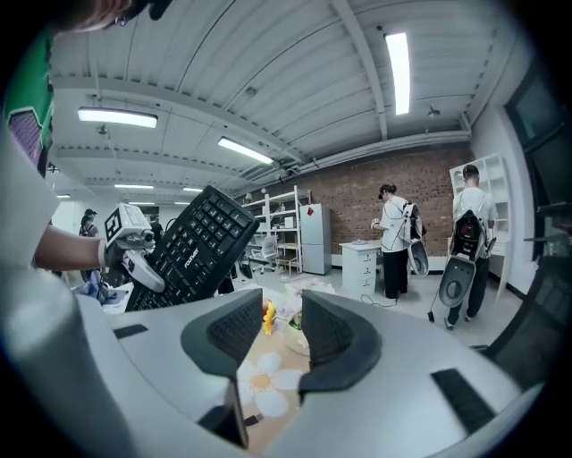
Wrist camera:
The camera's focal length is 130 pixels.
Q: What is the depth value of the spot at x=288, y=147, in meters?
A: 2.825 meters from the camera.
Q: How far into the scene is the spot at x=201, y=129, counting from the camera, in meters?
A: Roughly 1.977 meters from the viewpoint.
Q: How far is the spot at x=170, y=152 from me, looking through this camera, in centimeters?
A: The depth is 242.7 centimeters.
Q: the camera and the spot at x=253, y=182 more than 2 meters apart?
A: Yes
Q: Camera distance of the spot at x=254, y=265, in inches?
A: Close to 149.7 inches.
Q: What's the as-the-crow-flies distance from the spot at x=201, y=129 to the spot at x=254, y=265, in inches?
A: Somewhere around 139.2 inches.
